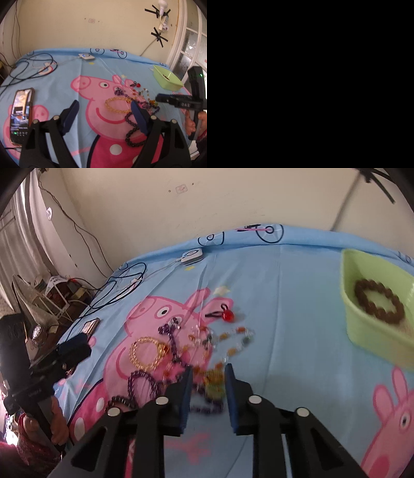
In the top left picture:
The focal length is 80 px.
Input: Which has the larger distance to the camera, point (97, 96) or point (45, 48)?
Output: point (45, 48)
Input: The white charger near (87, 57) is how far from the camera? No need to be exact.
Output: about 374 mm
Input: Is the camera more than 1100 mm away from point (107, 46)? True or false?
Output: false
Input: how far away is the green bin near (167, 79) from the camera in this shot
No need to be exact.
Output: about 252 mm
